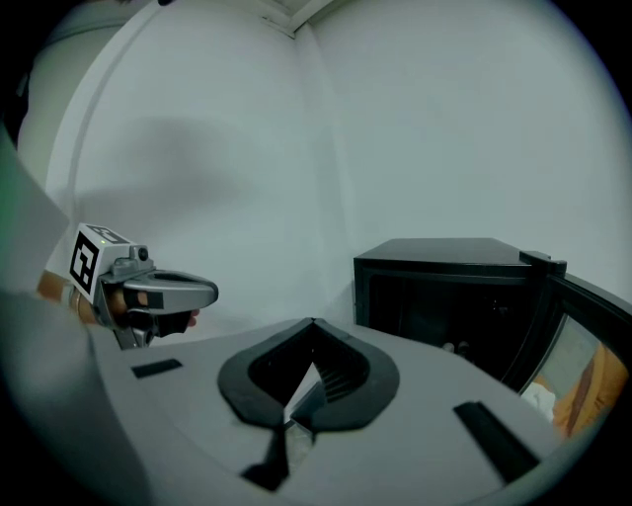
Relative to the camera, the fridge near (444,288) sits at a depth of 43 centimeters.
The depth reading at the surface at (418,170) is 45 centimeters.
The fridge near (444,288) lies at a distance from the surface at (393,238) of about 28 centimeters.
